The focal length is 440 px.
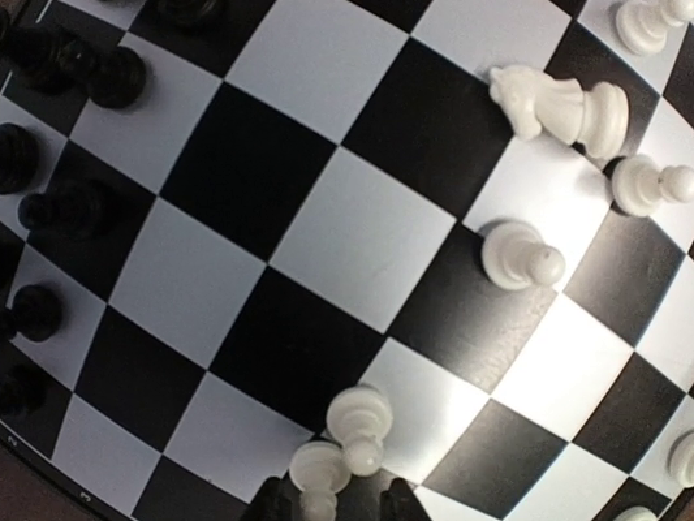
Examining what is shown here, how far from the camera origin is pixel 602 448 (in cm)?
10.7

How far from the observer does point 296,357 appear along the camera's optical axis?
0.103 metres

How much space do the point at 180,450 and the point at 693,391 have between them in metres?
0.156

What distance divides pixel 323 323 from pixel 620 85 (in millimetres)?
99

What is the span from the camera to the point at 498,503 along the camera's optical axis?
4.29 inches

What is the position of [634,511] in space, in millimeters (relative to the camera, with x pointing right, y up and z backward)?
(96, -82, -108)

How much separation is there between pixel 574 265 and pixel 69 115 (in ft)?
0.443

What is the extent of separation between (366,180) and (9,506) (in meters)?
0.198

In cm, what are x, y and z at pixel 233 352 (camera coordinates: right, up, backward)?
(-2.8, -2.2, -10.3)

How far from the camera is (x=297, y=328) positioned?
0.334ft

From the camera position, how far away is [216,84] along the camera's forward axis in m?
0.094

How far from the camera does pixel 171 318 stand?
10.2cm

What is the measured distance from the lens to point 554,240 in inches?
3.90

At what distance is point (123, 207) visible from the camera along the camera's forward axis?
98 mm

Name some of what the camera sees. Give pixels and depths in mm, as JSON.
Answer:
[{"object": "white pawn", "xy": [319, 477], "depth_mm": 97}, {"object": "white knight", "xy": [554, 104], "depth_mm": 86}]
